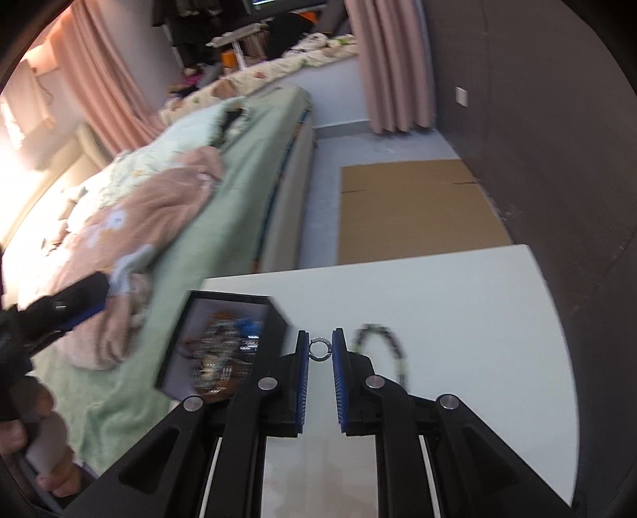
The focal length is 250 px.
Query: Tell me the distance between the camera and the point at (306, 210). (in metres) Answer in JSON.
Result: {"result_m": 1.107}
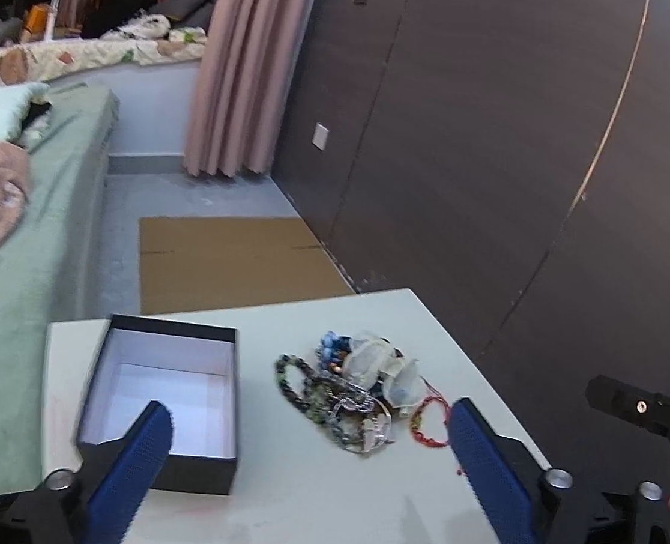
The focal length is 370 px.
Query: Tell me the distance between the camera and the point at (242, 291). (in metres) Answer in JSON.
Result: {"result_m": 1.114}
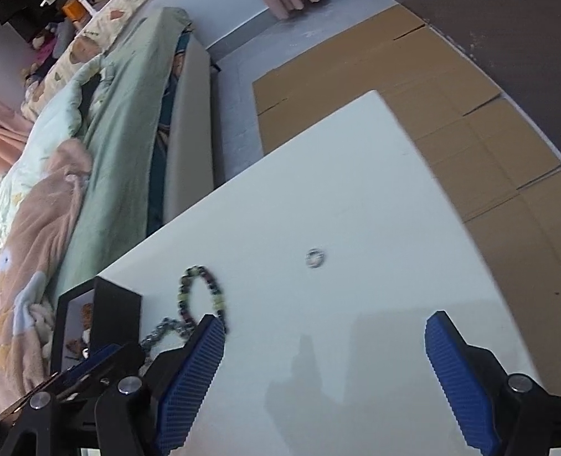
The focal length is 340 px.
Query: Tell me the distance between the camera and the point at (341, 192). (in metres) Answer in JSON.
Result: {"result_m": 0.255}
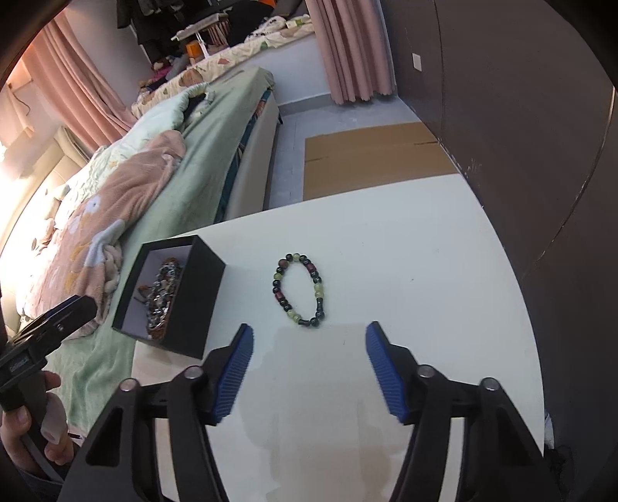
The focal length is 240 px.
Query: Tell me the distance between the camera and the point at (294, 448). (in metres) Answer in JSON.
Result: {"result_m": 0.152}
